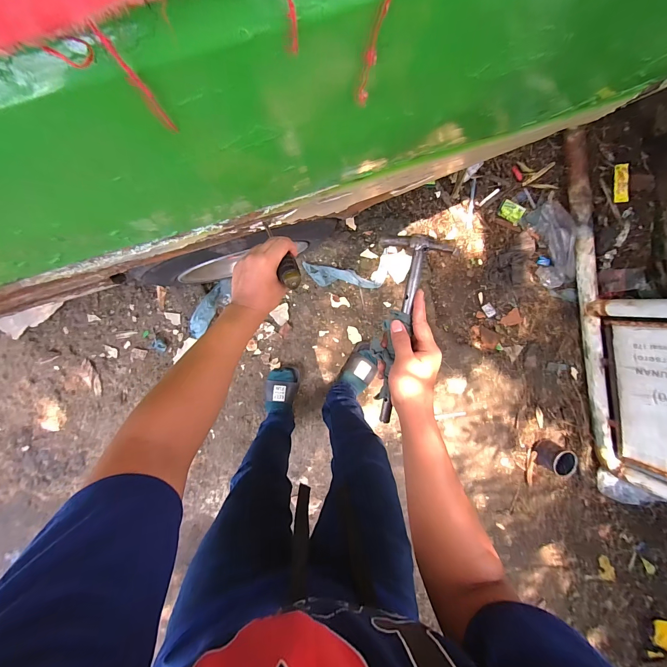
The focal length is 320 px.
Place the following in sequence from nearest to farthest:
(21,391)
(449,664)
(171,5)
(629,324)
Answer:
(171,5)
(449,664)
(629,324)
(21,391)

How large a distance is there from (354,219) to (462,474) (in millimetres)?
1037

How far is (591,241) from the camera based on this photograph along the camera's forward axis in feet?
3.324

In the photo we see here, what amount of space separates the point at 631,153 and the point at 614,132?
0.341 ft

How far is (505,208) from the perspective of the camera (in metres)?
1.094

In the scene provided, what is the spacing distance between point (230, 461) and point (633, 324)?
1.434 meters

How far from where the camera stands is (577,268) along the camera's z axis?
106.3 cm

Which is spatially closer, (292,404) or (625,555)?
(292,404)

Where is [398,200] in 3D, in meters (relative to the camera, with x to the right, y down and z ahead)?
(0.224, -0.462, 1.085)

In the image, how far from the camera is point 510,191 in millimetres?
1077

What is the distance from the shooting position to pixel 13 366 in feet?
3.616

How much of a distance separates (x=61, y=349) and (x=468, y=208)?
148.4cm

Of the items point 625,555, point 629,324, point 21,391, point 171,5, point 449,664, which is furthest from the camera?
point 625,555

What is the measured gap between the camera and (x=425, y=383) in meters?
0.383

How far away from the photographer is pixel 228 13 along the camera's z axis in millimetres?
174

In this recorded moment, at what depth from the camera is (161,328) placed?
1119mm

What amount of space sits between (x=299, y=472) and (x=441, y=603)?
36.10 inches

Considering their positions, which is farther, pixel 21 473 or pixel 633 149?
pixel 21 473

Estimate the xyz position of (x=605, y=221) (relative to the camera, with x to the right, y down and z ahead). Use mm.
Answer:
(914, -378, 1047)

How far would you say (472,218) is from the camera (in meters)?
1.106

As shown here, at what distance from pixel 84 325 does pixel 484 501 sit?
1.607m

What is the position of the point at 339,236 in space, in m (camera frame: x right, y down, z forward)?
(0.022, -0.338, 1.093)
